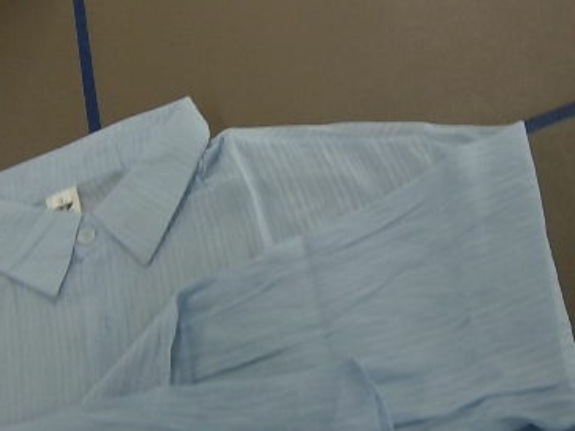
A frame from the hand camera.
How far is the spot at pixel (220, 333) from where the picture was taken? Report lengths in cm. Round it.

47

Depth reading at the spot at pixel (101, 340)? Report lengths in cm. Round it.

49

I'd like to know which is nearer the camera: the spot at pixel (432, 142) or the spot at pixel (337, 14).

spot at pixel (432, 142)

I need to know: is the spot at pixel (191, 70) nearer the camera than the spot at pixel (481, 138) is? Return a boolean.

false

